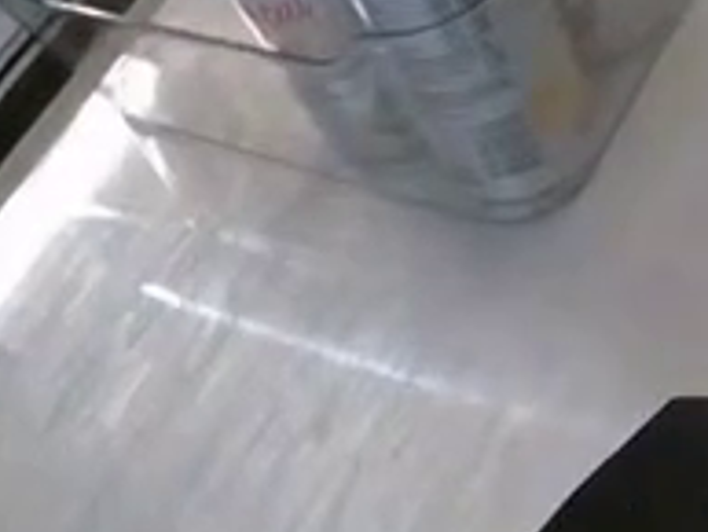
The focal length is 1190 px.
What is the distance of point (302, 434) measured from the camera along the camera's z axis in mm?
406

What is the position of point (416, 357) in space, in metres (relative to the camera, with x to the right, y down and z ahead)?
(0.022, 0.030, 0.404)

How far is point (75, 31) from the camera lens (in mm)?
572

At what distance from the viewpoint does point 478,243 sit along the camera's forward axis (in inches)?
16.51

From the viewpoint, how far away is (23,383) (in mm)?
473

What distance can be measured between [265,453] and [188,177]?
13.8 cm

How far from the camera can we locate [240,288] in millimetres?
454

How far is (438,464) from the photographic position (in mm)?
377

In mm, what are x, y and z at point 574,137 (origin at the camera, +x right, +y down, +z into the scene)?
(73, -43, 393)

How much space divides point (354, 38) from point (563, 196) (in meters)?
0.089

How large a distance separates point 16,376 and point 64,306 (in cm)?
3.1

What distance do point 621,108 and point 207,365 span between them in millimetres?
171

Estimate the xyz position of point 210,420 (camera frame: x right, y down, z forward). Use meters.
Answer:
(-0.045, 0.052, 0.425)

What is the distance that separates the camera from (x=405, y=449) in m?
0.385

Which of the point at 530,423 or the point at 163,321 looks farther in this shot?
the point at 163,321

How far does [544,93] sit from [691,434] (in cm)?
28.5

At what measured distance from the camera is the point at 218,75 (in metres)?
0.529

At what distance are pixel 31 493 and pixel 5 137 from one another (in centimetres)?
18.2

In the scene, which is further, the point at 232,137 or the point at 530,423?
the point at 232,137

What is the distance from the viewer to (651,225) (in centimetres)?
39.2
